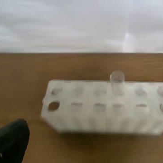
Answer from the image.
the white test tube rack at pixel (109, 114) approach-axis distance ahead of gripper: 9.9 centimetres.
